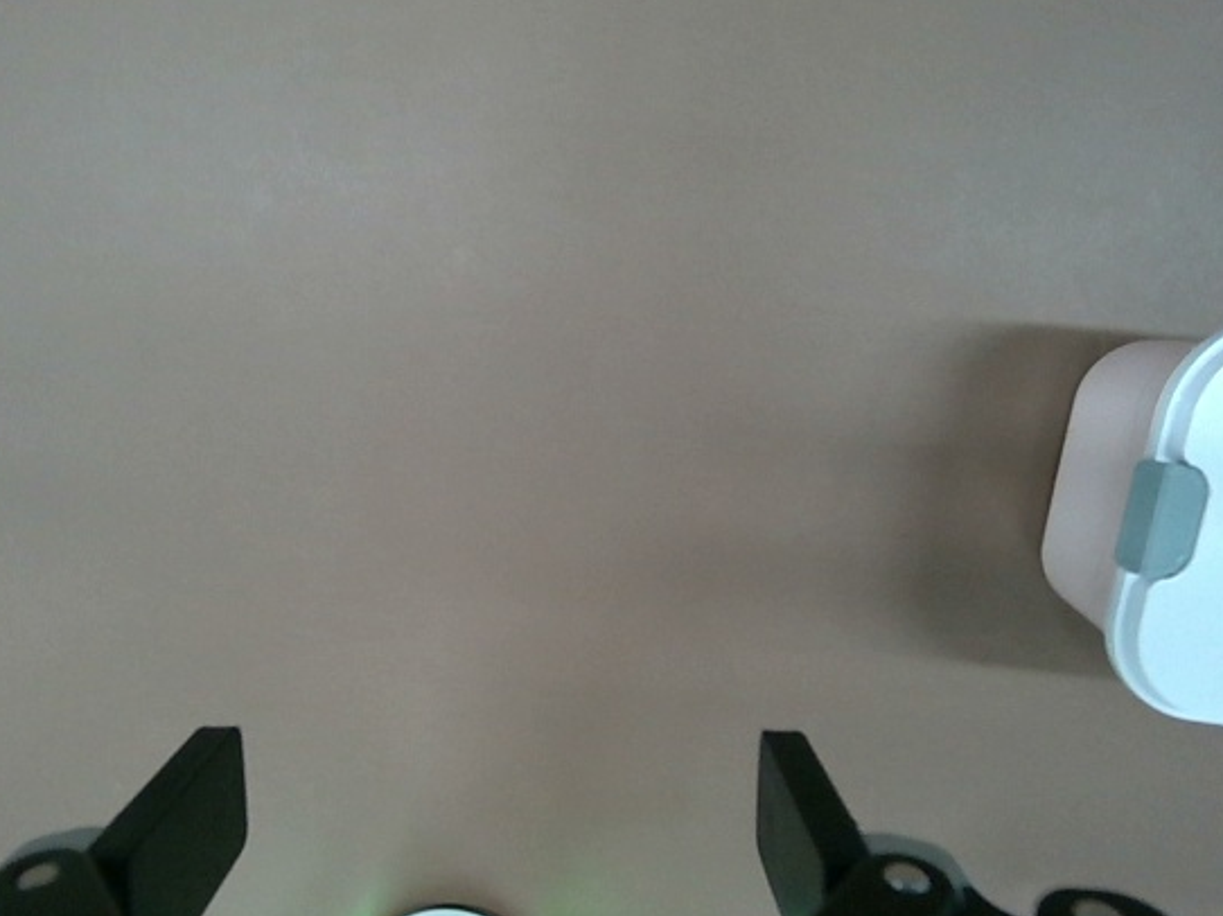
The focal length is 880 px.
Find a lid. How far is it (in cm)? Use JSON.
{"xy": [1188, 630], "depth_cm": 49.6}
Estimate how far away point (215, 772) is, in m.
0.139
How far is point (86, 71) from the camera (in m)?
0.607
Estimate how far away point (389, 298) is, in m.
0.630
